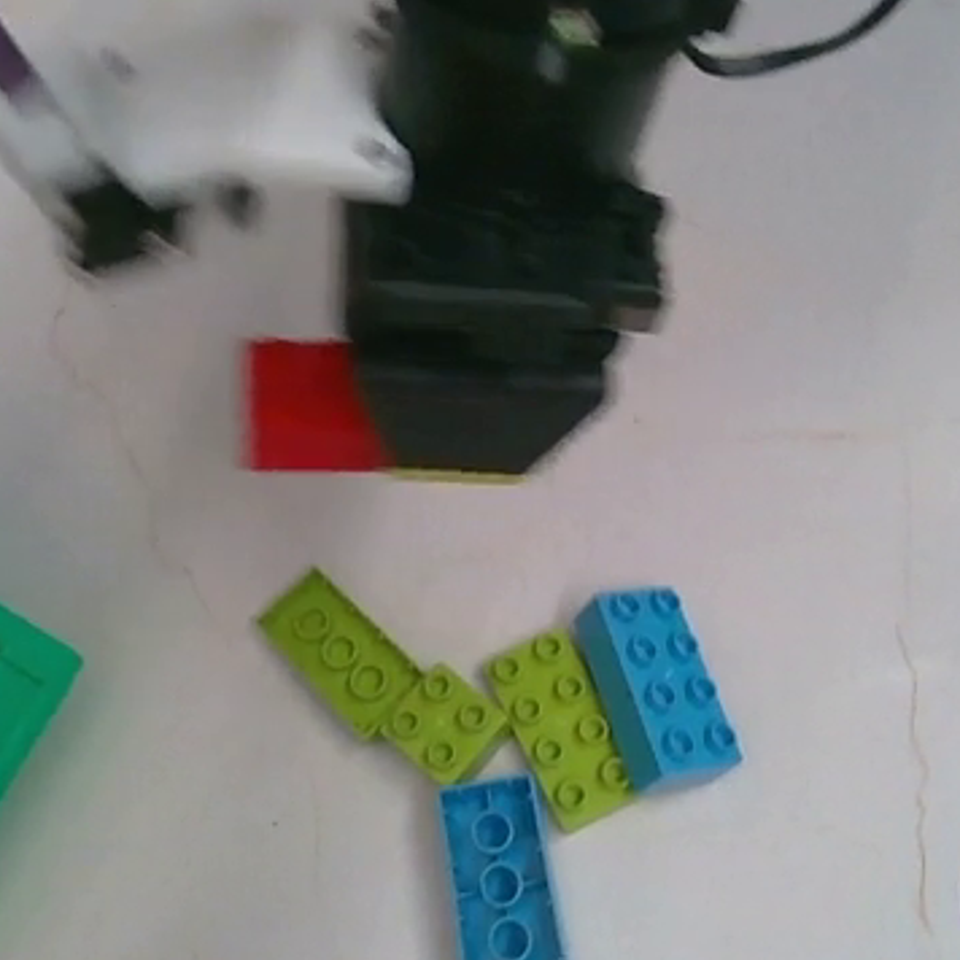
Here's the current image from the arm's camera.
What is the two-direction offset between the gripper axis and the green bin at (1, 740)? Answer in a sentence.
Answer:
It's 0.15m to the left and 0.18m down.
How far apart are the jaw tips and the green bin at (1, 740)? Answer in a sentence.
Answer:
The gap is 0.32m.
